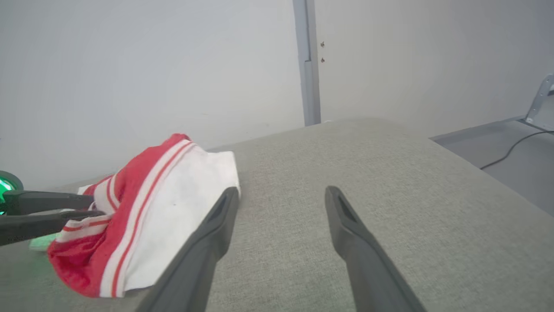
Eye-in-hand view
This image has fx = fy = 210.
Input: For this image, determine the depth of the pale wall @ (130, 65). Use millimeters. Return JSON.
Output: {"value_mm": 465}
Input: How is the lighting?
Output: The scene is brightly and fairly evenly lit.
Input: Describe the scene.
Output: A red and white cloth is held by dark gripper fingers on the left, above a grey, fabric-like surface. Two more gripper fingers reach in from the bottom edge. Behind is a pale wall with a vertical metal strip, and a dark cable lies off to the right.
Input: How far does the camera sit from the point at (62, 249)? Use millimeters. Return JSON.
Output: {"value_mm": 168}
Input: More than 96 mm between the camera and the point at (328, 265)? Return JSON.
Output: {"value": true}
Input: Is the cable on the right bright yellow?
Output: No, it's dark.
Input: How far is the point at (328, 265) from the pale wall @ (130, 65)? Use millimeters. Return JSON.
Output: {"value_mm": 551}
